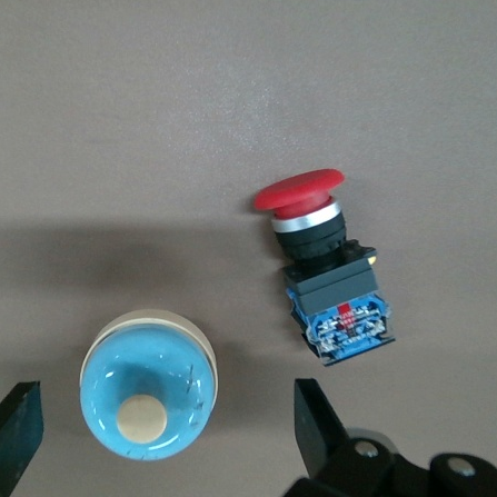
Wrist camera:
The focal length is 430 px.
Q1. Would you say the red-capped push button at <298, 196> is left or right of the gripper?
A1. right

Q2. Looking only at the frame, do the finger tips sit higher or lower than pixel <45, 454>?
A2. higher

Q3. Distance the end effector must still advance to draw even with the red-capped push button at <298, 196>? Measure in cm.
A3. 1.2 cm

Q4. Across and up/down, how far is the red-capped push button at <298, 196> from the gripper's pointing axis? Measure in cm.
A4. 5.1 cm to the right and 7.3 cm up

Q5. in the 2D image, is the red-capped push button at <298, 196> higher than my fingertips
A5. yes

